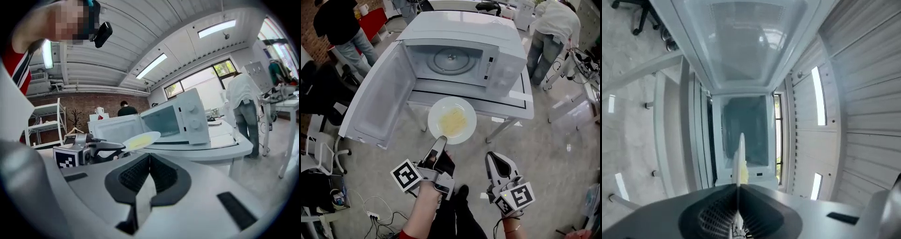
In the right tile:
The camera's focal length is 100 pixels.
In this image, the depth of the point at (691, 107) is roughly 9.1 inches.
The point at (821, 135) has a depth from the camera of 83.0 inches.
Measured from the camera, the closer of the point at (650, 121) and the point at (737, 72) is the point at (737, 72).
